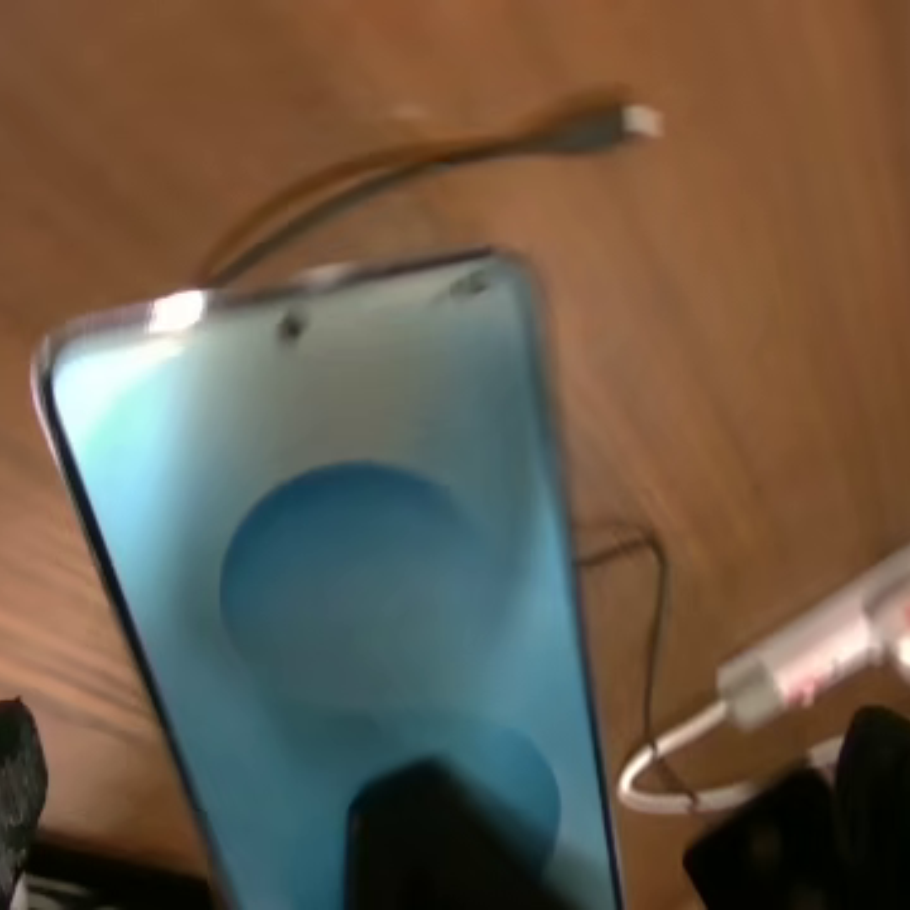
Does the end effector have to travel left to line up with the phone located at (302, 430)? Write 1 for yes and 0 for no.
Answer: 1
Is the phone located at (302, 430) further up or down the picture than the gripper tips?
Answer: Up
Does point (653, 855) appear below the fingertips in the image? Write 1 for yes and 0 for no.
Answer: 1
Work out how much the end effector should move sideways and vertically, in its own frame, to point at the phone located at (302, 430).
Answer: Left 0.8 in, up 1.0 in
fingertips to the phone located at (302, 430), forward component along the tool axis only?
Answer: About 1.3 in
